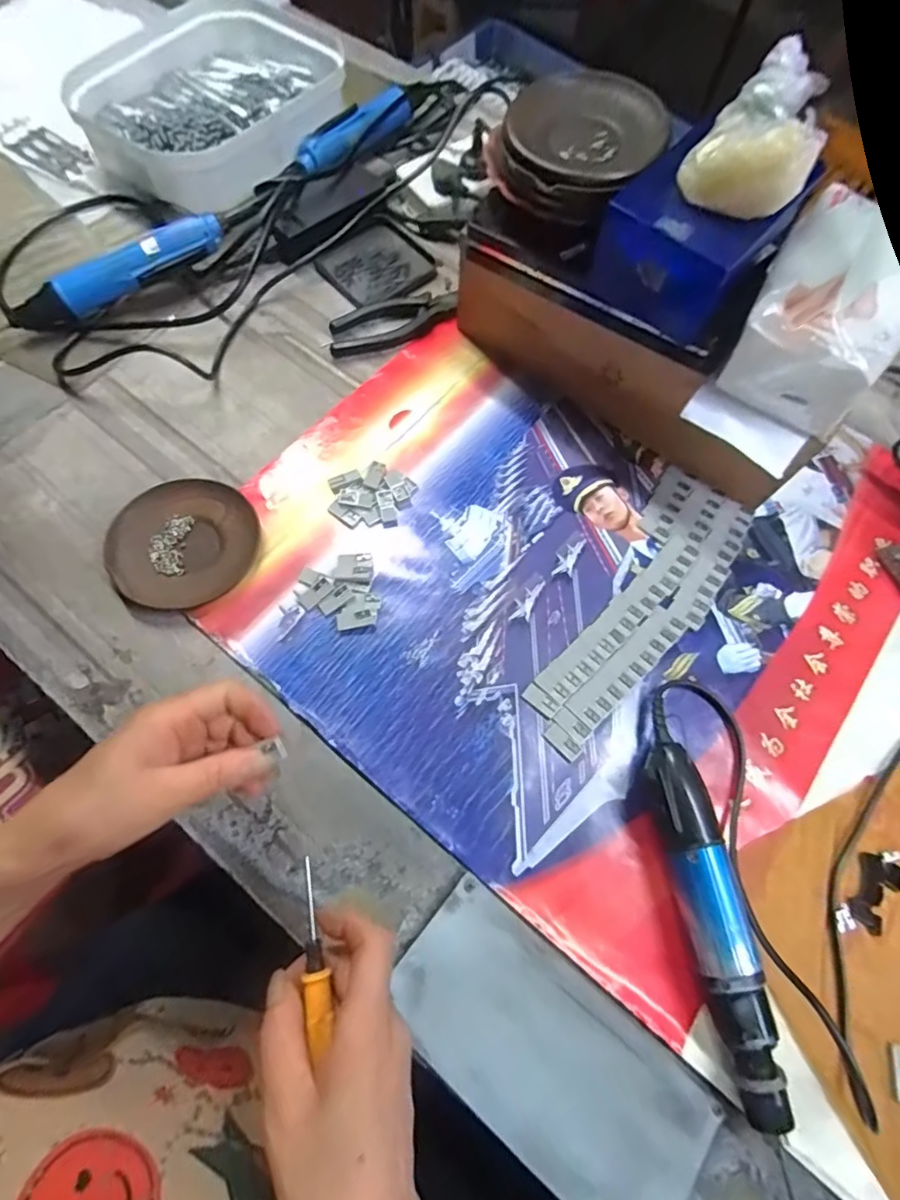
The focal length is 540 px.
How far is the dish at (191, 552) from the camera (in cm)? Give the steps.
Edges: (103, 542), (261, 542)
Real span ≈ 12.8 cm
Span in pixels = 261 - 103 = 158 px
Distance = focal length · real span / span in pixels = 540 · 12.8 / 158 = 43.7 cm
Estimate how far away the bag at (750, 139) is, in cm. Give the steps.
Edges: (809, 57), (688, 204)
Real span ≈ 11.5 cm
Span in pixels = √((809 - 688)² + (204 - 57)²) = 190 px
Distance = focal length · real span / span in pixels = 540 · 11.5 / 190 = 32.7 cm
